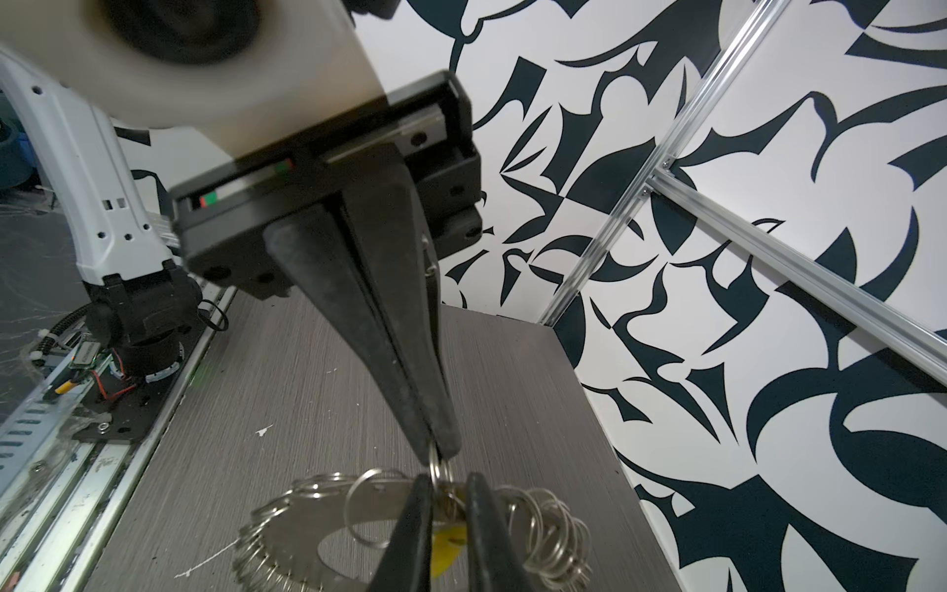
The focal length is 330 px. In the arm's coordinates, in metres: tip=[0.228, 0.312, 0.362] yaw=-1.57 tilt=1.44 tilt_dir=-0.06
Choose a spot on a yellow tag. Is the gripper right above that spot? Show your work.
Yellow tag: pixel (445, 553)
Where the gripper would land: (446, 492)
Gap right in the picture ≈ 0.008 m
Gap up in the picture ≈ -0.006 m
Picture right, in the arm's axes = (cos(yaw), sin(yaw)) = (cos(-1.57), sin(-1.57)) = (0.001, -1.000)
Picture up, in the arm's axes = (-sin(yaw), cos(yaw)) = (1.000, 0.001)
Move = gap right × picture right + gap up × picture up = 0.008 × (0.001, -1.000) + (-0.006) × (1.000, 0.001) = (-0.006, -0.008) m
Target = tip + move = (0.228, 0.312) + (-0.006, -0.008) = (0.222, 0.304) m
Distance to move = √((-0.006)² + (-0.008)²) = 0.010 m
Lined up (within 0.02 m)? 0.010 < 0.02, so yes
